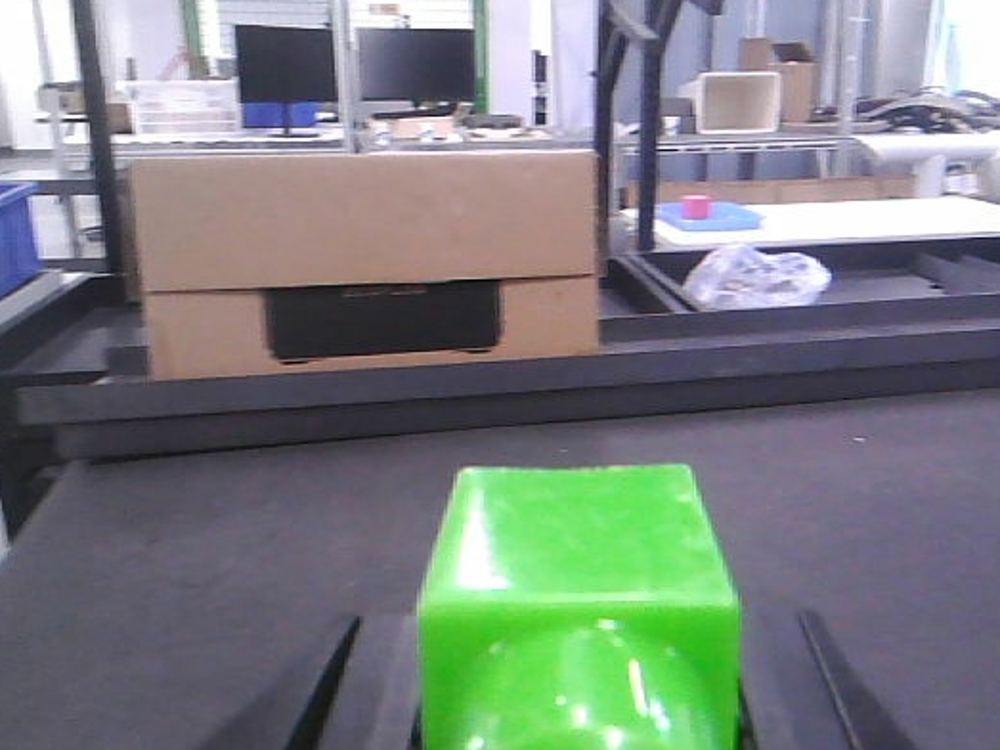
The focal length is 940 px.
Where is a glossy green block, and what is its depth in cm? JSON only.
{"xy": [572, 544], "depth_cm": 10.3}
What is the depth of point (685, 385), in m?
1.022
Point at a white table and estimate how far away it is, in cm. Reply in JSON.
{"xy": [870, 219], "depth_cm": 239.6}
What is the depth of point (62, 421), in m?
0.892
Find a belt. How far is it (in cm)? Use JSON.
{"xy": [966, 504], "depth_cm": 83.2}
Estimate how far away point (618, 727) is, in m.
0.084
